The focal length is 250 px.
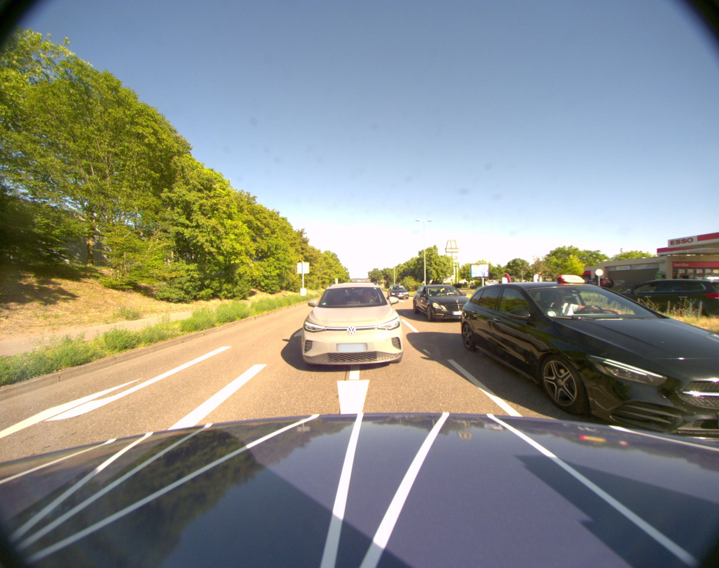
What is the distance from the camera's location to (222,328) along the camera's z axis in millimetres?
9983

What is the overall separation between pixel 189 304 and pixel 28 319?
24.1 ft

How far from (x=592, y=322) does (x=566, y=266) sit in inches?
1411

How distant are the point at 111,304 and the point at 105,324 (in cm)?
286

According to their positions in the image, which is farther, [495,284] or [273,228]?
[495,284]

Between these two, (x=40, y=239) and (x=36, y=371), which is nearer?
(x=36, y=371)

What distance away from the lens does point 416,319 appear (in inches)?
457

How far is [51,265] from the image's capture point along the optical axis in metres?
10.8

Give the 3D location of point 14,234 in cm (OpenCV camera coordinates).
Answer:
(-1296, -195, 943)

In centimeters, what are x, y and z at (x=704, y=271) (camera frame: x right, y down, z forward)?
(4734, -212, 3483)

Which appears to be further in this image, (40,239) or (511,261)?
(511,261)

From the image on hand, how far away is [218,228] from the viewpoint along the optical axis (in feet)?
47.3

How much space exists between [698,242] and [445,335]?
1470 inches

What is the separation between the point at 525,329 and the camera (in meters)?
3.47

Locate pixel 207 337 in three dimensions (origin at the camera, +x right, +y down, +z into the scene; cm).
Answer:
(-536, 177, 882)

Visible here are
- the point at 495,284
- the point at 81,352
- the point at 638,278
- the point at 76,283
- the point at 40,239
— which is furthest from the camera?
the point at 495,284

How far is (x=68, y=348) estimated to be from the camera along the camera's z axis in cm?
607

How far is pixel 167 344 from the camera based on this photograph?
720 centimetres

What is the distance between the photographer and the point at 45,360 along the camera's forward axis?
547 cm

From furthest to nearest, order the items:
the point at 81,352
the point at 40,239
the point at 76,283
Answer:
the point at 76,283 > the point at 40,239 > the point at 81,352

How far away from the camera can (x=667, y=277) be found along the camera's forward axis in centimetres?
3436

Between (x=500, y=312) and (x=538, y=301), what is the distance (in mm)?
691

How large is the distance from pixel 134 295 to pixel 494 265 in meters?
68.9
